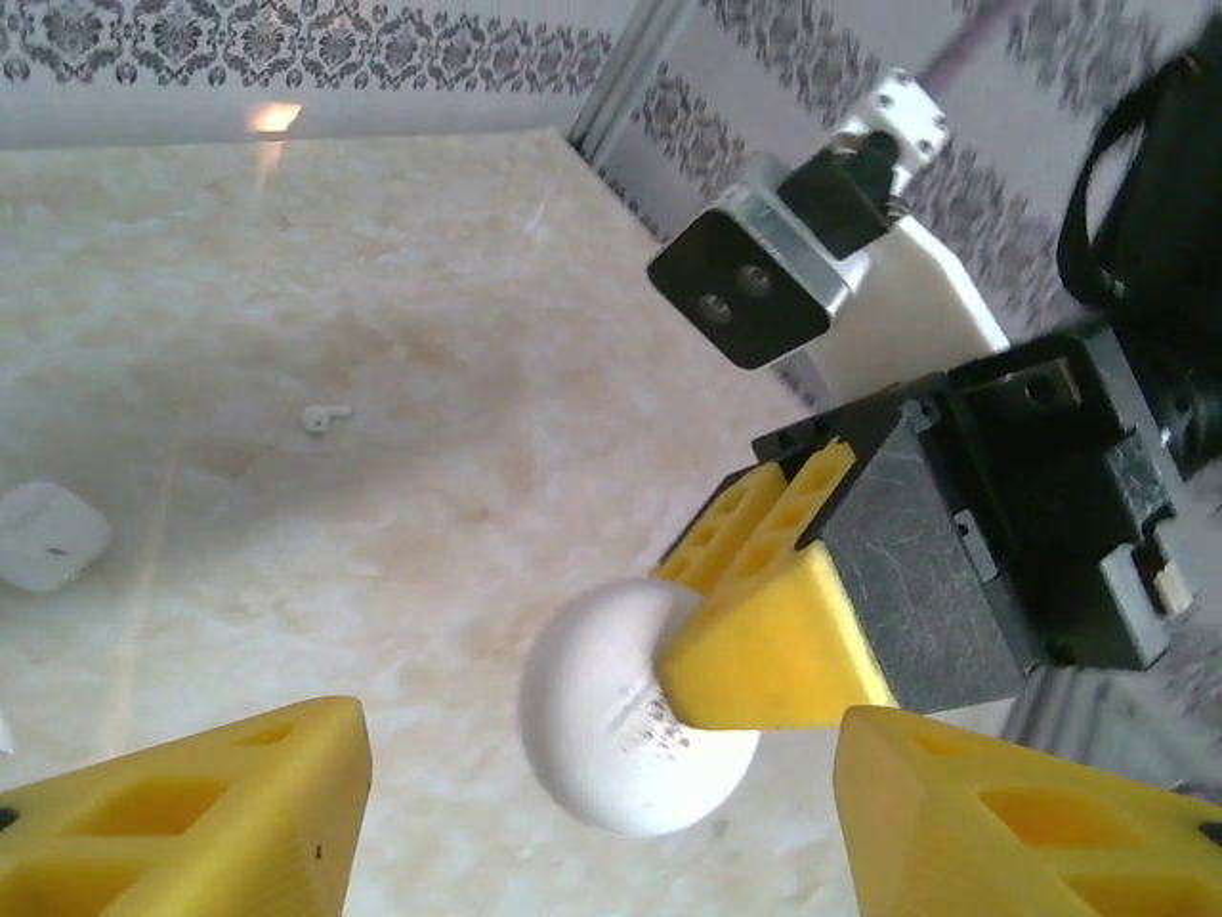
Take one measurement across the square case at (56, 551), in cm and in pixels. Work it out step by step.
Physical size ≈ 4.8 cm
Edge pixels: (56, 484), (56, 589)
Size in the image = 589 − 484 = 105 px
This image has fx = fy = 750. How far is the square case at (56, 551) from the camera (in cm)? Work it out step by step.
Distance from the camera = focal length × physical size ÷ size in the image = 750 × 4.8 ÷ 105 = 34.3 cm
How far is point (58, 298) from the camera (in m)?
0.411
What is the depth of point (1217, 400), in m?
0.188
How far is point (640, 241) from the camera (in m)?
0.756
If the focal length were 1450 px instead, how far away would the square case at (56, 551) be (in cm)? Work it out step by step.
Distance from the camera = focal length × physical size ÷ size in the image = 1450 × 4.8 ÷ 105 = 66.3 cm
